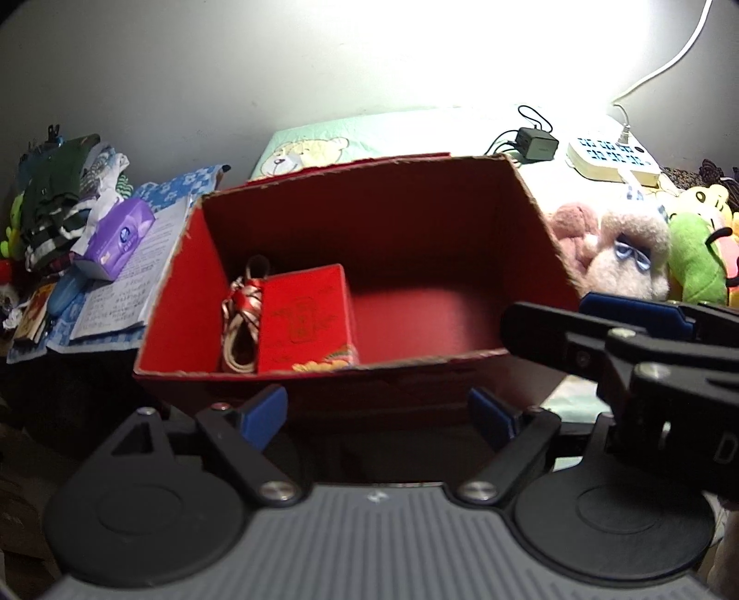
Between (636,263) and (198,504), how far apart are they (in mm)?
345

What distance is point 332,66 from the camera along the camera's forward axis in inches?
21.03

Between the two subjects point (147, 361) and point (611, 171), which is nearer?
point (147, 361)

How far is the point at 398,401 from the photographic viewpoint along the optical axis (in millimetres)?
209

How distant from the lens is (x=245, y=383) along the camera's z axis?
0.586ft

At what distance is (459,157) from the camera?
277 mm

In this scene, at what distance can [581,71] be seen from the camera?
1.658ft

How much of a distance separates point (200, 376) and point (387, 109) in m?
0.634

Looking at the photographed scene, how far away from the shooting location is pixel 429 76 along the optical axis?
1.830 ft

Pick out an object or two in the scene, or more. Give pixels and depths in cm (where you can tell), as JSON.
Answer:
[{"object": "large open red cardboard box", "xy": [415, 221], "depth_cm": 33.1}, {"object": "purple tissue pack", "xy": [120, 240], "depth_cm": 45.9}, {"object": "small red gift box", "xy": [304, 318], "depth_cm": 29.4}, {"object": "coiled ribbon cord", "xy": [240, 323]}]

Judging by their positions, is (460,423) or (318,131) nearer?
(460,423)

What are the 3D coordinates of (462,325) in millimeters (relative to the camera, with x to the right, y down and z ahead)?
(79, 19, 326)

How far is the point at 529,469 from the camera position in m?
0.068

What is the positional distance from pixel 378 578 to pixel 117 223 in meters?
0.644

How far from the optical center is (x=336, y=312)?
0.959 feet

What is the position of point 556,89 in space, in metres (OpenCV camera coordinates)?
(0.374, -0.461, 0.552)

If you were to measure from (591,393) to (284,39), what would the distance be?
718 millimetres

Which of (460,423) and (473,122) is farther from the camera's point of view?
(473,122)
